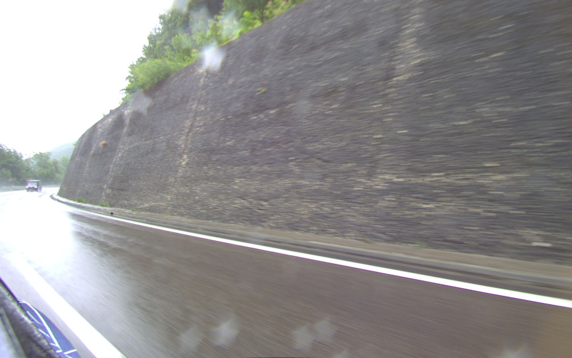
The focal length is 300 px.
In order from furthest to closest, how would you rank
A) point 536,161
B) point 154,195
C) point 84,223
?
point 154,195
point 84,223
point 536,161

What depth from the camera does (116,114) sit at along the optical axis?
25728 mm

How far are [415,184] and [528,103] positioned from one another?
2.42 meters

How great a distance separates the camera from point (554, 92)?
17.3 feet

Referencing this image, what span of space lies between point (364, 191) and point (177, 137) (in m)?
10.8

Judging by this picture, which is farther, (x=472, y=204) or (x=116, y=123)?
(x=116, y=123)

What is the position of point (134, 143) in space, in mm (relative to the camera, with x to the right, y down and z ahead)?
(-9511, -2163, 19207)

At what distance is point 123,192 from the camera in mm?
18167

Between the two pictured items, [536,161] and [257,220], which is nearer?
[536,161]

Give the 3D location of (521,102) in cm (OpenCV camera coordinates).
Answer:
(452, -139, 559)

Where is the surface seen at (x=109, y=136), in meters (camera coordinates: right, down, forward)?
(-14.63, -3.40, 25.24)

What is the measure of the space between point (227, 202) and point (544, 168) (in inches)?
334

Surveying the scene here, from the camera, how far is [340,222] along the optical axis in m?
7.40

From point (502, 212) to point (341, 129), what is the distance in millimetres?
4103

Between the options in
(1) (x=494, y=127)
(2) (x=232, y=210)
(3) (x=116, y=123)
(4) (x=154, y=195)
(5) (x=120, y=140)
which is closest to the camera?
(1) (x=494, y=127)

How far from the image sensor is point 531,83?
18.4ft

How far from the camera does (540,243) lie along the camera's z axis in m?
4.93

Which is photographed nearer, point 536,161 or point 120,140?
point 536,161

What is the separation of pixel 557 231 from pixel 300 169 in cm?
564

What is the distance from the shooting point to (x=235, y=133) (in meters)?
11.5

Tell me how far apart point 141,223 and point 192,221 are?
7.35 ft

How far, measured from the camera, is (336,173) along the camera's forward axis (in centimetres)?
793

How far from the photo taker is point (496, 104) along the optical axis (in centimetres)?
588
